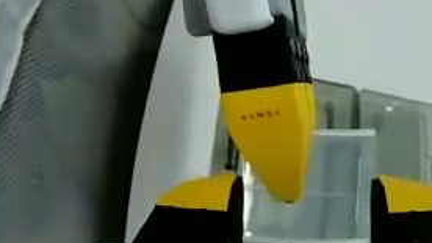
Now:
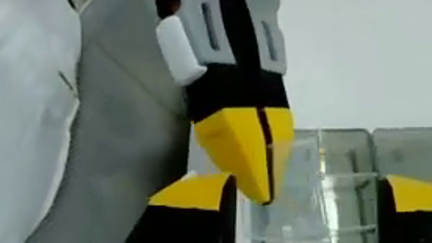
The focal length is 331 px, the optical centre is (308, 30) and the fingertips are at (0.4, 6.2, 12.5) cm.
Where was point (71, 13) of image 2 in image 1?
out of view
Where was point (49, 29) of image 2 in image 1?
out of view
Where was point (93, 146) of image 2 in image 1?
[47, 52]
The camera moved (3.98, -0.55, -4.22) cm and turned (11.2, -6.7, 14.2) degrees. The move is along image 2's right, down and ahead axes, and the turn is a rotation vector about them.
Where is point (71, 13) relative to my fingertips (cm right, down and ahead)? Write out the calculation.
In image 1: out of view, so can't triangulate
Depth ≈ 23.4 cm
Right of the camera ≈ -20.5 cm
Down from the camera ≈ -1.5 cm
From the fingertips = (right, down, depth) − fingertips = (-20.5, -1.5, 23.4) − (0.4, 6.2, 12.5) = (-20.9, -7.7, 10.9) cm
Between the fingers? no
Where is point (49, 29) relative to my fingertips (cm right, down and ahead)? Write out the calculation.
In image 1: out of view, so can't triangulate
Depth ≈ 19.2 cm
Right of the camera ≈ -19.3 cm
Down from the camera ≈ -0.1 cm
From the fingertips = (right, down, depth) − fingertips = (-19.3, -0.1, 19.2) − (0.4, 6.2, 12.5) = (-19.7, -6.3, 6.7) cm
Between the fingers? no
